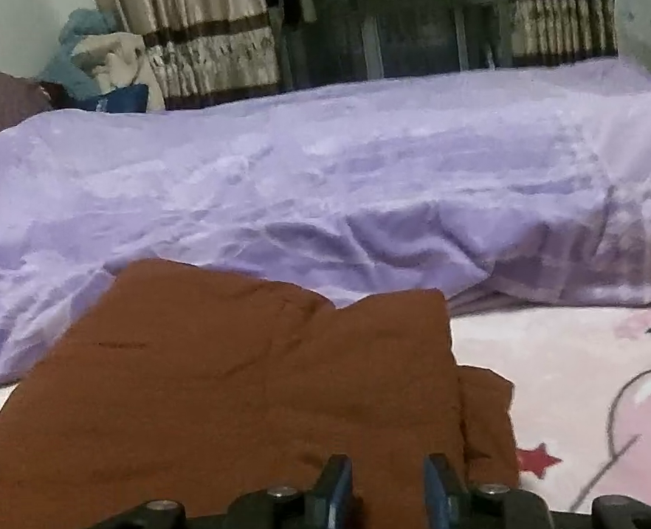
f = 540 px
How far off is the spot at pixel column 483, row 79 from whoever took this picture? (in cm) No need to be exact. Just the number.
152
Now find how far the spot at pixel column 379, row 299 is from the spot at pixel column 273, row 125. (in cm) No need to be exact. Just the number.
111
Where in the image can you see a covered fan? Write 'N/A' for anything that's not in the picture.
N/A
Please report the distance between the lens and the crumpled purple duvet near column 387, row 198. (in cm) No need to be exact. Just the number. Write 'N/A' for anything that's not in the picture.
51
